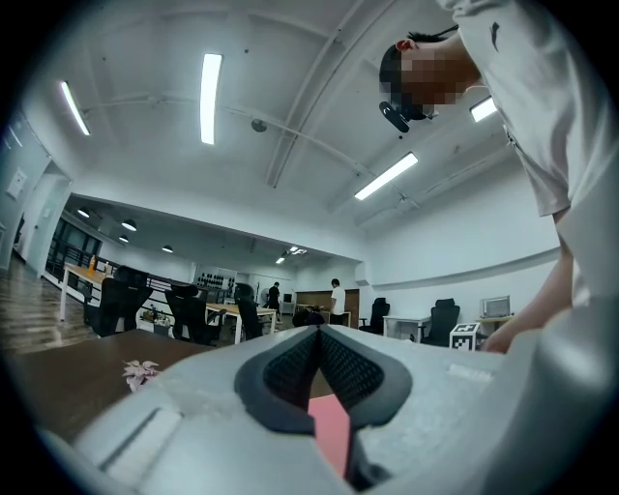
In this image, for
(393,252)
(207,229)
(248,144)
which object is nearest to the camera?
(248,144)

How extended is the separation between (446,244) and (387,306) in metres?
1.828

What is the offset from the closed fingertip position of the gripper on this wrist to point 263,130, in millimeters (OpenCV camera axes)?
(-584, -1502, 1307)

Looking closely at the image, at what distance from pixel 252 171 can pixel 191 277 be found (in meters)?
3.773

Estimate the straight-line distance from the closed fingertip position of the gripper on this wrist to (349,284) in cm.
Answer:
443.1

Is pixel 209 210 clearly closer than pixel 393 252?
Yes

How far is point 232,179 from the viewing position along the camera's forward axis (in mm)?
2667

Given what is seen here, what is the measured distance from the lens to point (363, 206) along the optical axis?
3388 mm

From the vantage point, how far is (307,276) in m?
5.837

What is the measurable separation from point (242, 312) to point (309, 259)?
15.012ft

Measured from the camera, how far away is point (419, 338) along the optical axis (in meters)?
1.835

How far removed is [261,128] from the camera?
1390 millimetres

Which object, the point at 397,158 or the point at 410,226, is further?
the point at 410,226

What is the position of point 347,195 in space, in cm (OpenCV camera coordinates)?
(79.9, -119.3, 304.3)

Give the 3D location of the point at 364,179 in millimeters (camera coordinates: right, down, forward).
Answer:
(1054, -1413, 2651)

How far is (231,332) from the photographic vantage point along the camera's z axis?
2928mm

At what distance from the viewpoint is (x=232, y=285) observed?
4.259 metres

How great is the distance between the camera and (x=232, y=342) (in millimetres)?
2286

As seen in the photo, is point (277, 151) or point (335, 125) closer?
point (335, 125)

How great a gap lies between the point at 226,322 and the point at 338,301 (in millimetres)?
3330

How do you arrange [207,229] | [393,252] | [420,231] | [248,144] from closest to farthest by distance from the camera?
1. [248,144]
2. [420,231]
3. [393,252]
4. [207,229]

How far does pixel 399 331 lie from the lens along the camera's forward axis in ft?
8.941

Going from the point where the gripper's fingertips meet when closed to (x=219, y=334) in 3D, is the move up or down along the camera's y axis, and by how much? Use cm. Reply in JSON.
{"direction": "down", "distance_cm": 104.5}

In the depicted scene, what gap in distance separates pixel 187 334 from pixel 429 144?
4064mm

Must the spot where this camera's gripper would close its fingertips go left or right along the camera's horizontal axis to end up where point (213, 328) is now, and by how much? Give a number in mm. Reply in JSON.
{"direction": "left", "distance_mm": 1236}

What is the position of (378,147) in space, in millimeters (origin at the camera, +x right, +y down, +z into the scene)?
(1130, -1726, 2024)

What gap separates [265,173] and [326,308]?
165.18 inches
